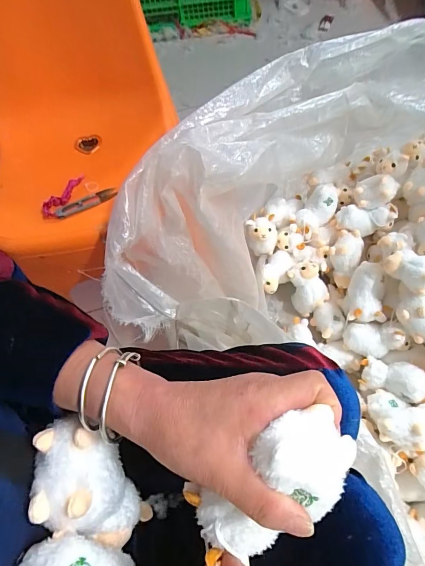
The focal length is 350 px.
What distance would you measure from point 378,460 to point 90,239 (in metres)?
0.508

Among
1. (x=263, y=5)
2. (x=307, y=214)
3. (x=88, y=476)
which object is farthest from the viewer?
(x=263, y=5)

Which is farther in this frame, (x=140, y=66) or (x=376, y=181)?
(x=376, y=181)

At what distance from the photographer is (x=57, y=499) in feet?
0.855

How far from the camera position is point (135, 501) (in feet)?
1.018

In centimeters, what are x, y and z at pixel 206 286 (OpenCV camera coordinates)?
(-0.9, 0.8, 63.0)

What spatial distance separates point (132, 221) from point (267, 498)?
15.64 inches

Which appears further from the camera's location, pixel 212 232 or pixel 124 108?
pixel 124 108

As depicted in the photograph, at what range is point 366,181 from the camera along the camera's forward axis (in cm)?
72.9

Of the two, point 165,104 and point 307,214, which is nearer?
point 165,104

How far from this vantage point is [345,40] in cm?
56.7

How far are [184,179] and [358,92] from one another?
31.9 cm

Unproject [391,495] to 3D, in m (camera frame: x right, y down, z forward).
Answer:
(0.209, 0.248, 0.382)

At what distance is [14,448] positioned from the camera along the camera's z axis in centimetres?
29.1

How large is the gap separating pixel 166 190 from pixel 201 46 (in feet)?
3.410

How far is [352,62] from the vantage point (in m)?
0.573

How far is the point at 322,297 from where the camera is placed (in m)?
0.755

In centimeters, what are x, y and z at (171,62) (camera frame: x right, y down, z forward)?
(-14.1, -79.1, 132.6)

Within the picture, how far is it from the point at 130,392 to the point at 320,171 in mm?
677

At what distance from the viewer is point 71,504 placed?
25.3 centimetres

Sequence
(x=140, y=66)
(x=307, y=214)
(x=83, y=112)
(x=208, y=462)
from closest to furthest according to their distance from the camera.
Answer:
(x=208, y=462), (x=140, y=66), (x=83, y=112), (x=307, y=214)

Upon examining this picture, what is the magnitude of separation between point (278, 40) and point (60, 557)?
148.0cm

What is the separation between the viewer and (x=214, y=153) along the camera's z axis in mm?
501
